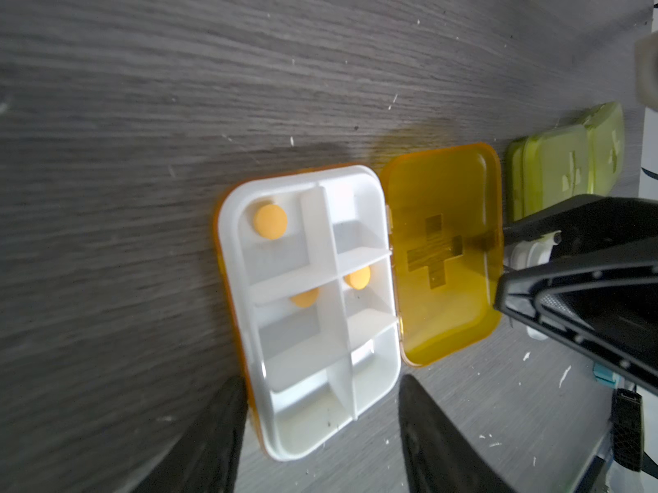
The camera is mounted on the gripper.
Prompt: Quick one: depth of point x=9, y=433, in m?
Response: Looks like 0.066 meters.

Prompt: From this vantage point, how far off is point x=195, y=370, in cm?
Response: That's 9.0 centimeters.

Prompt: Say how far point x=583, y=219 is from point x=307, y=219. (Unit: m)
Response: Just about 0.155 meters.

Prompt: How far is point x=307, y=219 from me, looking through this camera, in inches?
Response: Close to 3.7 inches.

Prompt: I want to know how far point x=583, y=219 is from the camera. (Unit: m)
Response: Roughly 0.154 meters from the viewpoint.

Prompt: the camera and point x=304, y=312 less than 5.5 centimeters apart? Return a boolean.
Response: false

